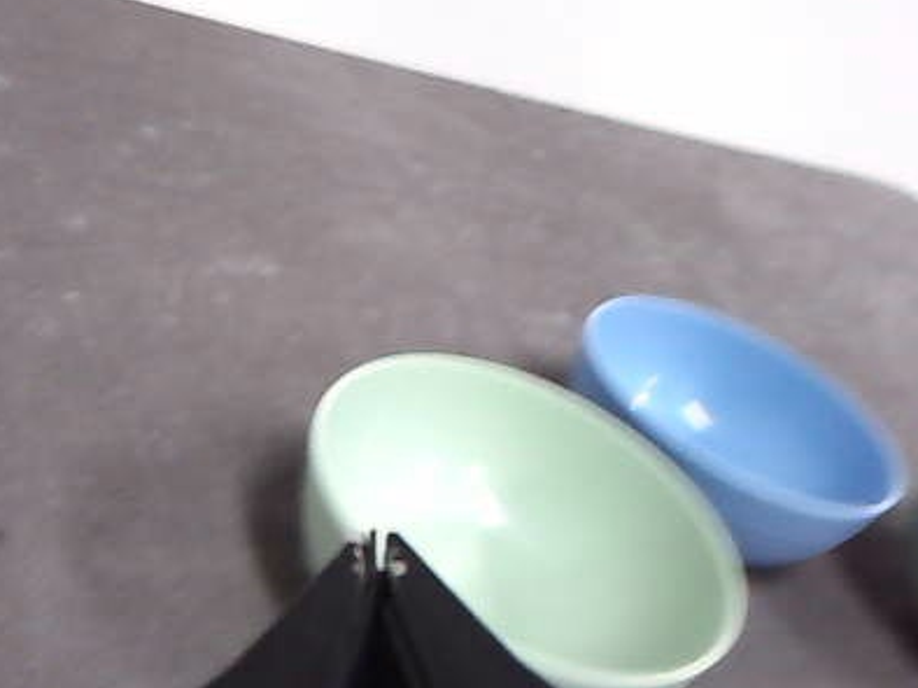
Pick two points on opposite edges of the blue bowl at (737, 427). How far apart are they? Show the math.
Actual size: about 13.6 cm
Opposite edges: (621, 296), (853, 535)
Apparent size = sqrt((853 - 621)^2 + (535 - 296)^2) = 333 px
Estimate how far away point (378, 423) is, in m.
0.345
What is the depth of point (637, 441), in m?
0.390
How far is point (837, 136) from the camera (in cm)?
106.6
